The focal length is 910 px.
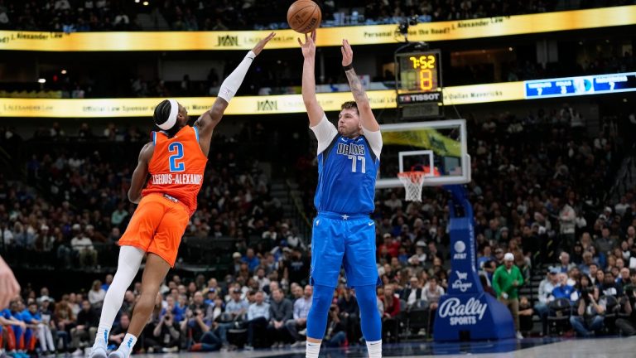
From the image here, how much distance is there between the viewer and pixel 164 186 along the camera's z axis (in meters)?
7.54

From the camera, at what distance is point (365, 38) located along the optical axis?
111ft

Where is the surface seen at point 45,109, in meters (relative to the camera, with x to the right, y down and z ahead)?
(-9.68, -2.45, 32.41)

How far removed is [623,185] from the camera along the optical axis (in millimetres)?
26469

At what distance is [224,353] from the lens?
643 inches

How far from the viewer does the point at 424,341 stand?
55.7 feet

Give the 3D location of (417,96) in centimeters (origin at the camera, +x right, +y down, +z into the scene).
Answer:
(186, -153, 1700)

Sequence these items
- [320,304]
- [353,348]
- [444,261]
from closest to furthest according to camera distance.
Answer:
[320,304]
[353,348]
[444,261]

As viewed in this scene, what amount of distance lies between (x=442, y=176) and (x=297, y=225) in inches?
561

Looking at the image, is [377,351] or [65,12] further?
[65,12]

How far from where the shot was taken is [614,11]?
31750mm

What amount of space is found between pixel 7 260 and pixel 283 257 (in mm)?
7210

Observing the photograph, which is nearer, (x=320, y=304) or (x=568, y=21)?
(x=320, y=304)

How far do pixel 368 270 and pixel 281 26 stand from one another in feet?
90.0

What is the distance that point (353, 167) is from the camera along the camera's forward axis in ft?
25.3

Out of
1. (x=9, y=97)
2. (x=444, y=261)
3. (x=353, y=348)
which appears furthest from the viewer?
(x=9, y=97)

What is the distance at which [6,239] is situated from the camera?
23656 mm

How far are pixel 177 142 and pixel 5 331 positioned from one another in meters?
11.3

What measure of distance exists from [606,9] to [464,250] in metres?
18.7

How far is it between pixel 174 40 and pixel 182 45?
1.22 feet

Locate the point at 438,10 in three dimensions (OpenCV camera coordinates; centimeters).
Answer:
(445, -622, 3372)

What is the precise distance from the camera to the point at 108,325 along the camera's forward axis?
706 centimetres
